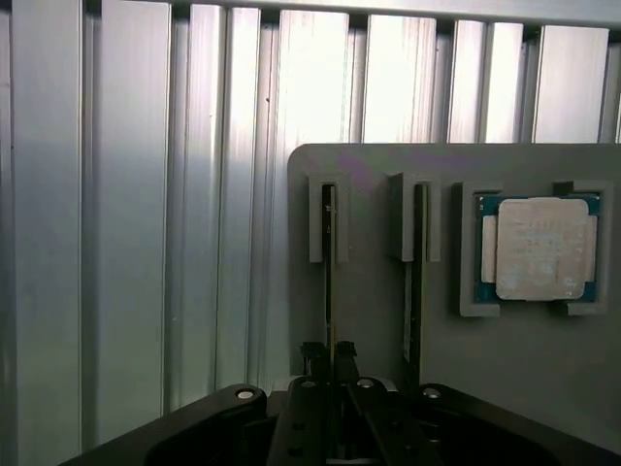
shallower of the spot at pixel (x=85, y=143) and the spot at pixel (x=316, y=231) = spot at pixel (x=316, y=231)
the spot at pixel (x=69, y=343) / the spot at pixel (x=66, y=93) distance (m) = 0.116
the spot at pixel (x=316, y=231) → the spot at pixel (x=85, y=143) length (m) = 0.116
